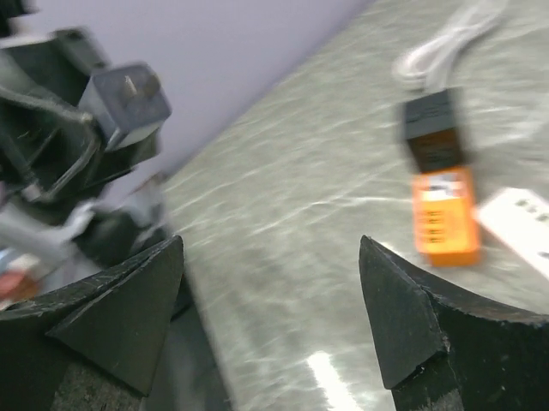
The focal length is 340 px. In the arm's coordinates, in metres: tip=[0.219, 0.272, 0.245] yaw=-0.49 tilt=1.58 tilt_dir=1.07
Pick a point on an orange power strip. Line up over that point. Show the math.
Orange power strip: pixel (447, 230)
Spot straight below the gripper: (406, 371)
Error right in the picture ≈ 0.073 m
Error up in the picture ≈ 0.112 m
Picture right, in the arm's axes = (cos(yaw), sin(yaw)) = (cos(-0.49), sin(-0.49)) = (0.882, -0.471)
Picture up, in the arm's axes = (-sin(yaw), cos(yaw)) = (0.471, 0.882)
Move = error right × picture right + error up × picture up = 0.073 × (0.882, -0.471) + 0.112 × (0.471, 0.882) = (0.117, 0.064) m
New position = tip + move = (0.219, 0.272) + (0.117, 0.064) = (0.336, 0.336) m
Length of the move = √(0.117² + 0.064²) = 0.133 m
Lined up already (within 0.02 m)? 0.133 ≥ 0.02, so no
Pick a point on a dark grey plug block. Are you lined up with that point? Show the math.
Dark grey plug block: pixel (124, 98)
Spot straight below the gripper: (406, 371)
Error right in the picture ≈ -0.033 m
Error up in the picture ≈ 0.048 m
Picture right, in the arm's axes = (cos(yaw), sin(yaw)) = (cos(-0.49), sin(-0.49)) = (0.882, -0.471)
Picture up, in the arm's axes = (-sin(yaw), cos(yaw)) = (0.471, 0.882)
Move = error right × picture right + error up × picture up = -0.033 × (0.882, -0.471) + 0.048 × (0.471, 0.882) = (-0.006, 0.058) m
New position = tip + move = (0.219, 0.272) + (-0.006, 0.058) = (0.213, 0.330) m
Length of the move = √((-0.006)² + 0.058²) = 0.058 m
Lined up (within 0.02 m)? 0.058 ≥ 0.02, so no
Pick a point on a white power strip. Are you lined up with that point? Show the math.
White power strip: pixel (515, 214)
Spot straight below the gripper: (406, 371)
Error right in the picture ≈ 0.133 m
Error up in the picture ≈ 0.108 m
Picture right, in the arm's axes = (cos(yaw), sin(yaw)) = (cos(-0.49), sin(-0.49)) = (0.882, -0.471)
Picture up, in the arm's axes = (-sin(yaw), cos(yaw)) = (0.471, 0.882)
Move = error right × picture right + error up × picture up = 0.133 × (0.882, -0.471) + 0.108 × (0.471, 0.882) = (0.168, 0.033) m
New position = tip + move = (0.219, 0.272) + (0.168, 0.033) = (0.387, 0.305) m
Length of the move = √(0.168² + 0.033²) = 0.171 m
Lined up (within 0.02 m)? 0.171 ≥ 0.02, so no
